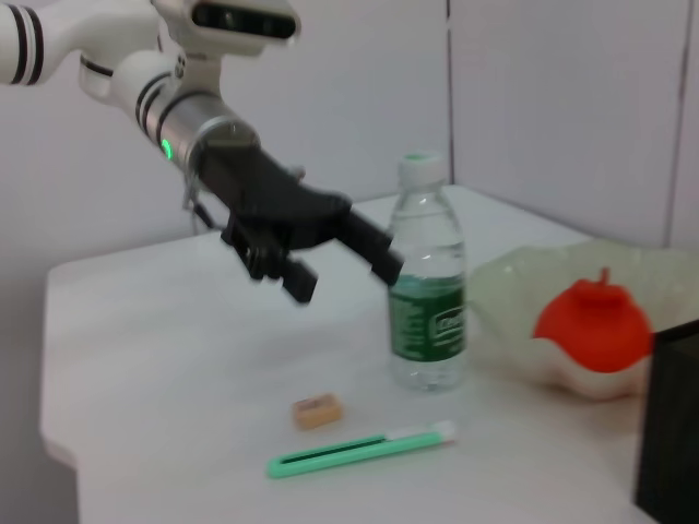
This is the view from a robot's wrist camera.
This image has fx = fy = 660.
closer to camera: the surface at (25,419) or the surface at (581,321)?
=> surface at (581,321)
Is the art knife located at (362,450) located more distant from the camera compared to the surface at (674,96)?
=> Nope
How far is the bottle located at (427,290) from where the picture was taken in cm? Number only.
=> 46.9
